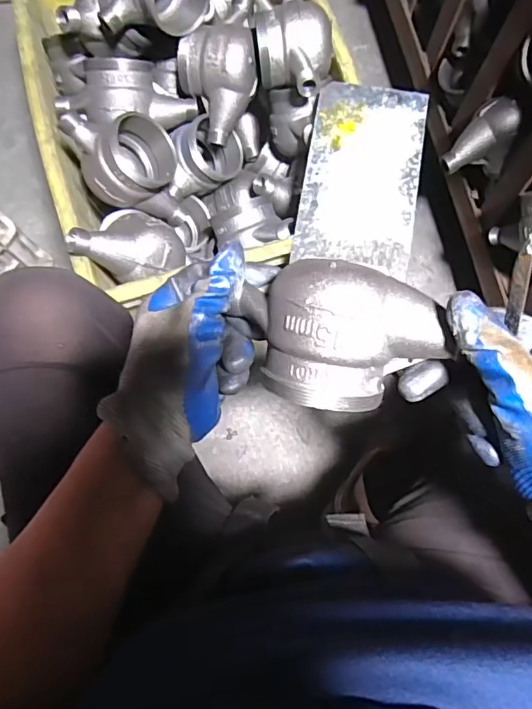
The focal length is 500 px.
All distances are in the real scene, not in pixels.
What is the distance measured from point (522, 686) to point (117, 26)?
63.1 cm

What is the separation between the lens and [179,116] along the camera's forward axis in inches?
23.43

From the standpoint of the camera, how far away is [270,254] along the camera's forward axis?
1.708 feet

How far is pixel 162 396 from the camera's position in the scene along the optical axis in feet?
0.914

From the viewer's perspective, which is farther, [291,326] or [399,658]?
[291,326]

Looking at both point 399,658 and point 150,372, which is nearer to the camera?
point 399,658

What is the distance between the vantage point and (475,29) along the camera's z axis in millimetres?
660

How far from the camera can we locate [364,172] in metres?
0.539

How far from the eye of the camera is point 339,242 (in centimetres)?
51.6

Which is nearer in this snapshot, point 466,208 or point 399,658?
point 399,658

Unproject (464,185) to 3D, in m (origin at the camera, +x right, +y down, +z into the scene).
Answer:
(0.284, -0.242, 0.721)

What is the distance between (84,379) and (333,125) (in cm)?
38.3

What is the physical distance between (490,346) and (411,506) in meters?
0.216

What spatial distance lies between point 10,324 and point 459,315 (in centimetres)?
30.2

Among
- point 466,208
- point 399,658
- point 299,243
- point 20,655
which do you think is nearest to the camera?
point 399,658

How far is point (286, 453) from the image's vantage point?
0.773 m

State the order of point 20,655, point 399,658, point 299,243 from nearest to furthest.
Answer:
1. point 399,658
2. point 20,655
3. point 299,243

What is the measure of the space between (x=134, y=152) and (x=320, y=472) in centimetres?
51.3

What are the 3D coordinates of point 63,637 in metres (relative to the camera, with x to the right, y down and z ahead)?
(-0.095, 0.133, 0.236)

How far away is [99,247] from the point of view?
19.80 inches

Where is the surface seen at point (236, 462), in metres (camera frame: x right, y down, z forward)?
(-0.046, 0.167, 0.779)

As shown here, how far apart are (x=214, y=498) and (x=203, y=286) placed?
210mm

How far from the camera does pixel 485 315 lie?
0.859ft
